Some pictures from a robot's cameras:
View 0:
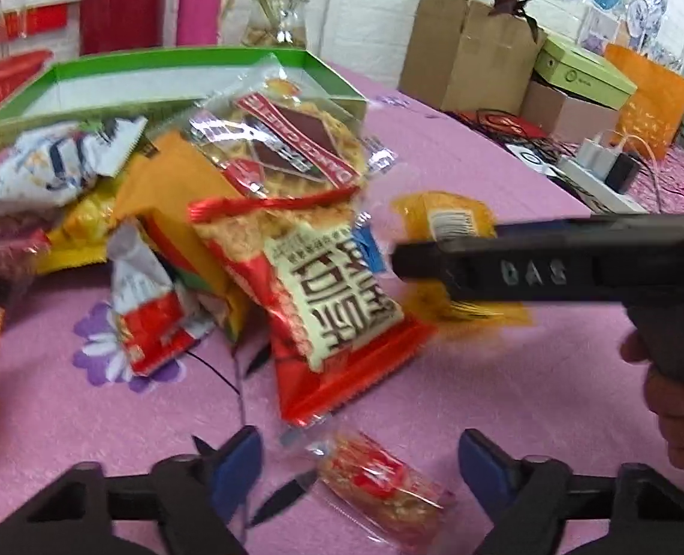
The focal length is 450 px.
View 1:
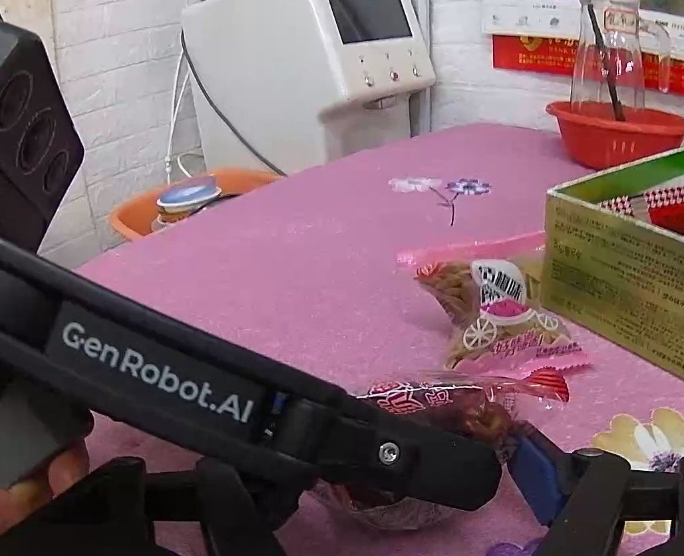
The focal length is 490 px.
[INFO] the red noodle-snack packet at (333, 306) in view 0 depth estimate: 17 cm
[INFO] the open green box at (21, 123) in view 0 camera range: 22 cm
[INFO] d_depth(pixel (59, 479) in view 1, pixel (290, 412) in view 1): 3 cm
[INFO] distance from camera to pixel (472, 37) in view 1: 72 cm
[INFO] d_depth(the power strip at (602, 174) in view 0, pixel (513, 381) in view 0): 48 cm
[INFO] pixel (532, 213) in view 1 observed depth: 39 cm
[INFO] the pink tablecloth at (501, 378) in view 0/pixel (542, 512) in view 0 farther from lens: the pink tablecloth at (501, 378) in view 0
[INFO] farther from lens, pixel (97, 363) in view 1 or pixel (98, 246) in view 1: pixel (98, 246) in view 1
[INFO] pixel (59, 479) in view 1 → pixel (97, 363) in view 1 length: 7 cm
